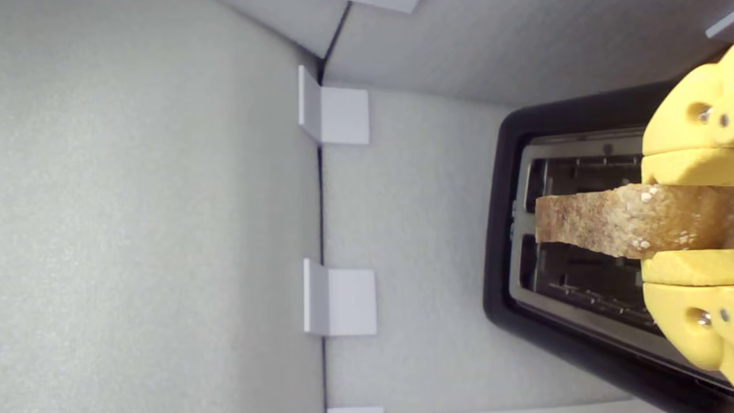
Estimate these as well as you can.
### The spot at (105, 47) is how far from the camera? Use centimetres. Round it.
approx. 38 centimetres

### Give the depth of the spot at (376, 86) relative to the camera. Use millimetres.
approx. 641 millimetres

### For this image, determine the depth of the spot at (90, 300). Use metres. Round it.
approx. 0.32 metres

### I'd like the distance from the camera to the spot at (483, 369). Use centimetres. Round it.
approx. 58 centimetres

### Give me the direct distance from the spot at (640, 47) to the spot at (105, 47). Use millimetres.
approx. 531 millimetres

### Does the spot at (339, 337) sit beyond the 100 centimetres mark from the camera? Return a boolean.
false

